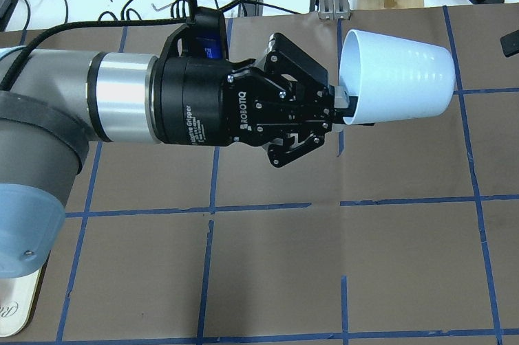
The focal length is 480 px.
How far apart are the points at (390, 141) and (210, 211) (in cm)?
36.9
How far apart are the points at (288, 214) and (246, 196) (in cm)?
9.1
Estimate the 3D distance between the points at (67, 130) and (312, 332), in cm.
52.5
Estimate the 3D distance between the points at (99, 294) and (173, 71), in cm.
58.6
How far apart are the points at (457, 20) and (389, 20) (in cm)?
14.6
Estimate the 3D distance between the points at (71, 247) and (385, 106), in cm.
73.0
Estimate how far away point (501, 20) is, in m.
1.040
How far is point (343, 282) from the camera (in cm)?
82.4
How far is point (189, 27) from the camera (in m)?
0.442
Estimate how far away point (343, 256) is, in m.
0.840
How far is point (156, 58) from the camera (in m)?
0.395
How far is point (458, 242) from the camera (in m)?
0.841
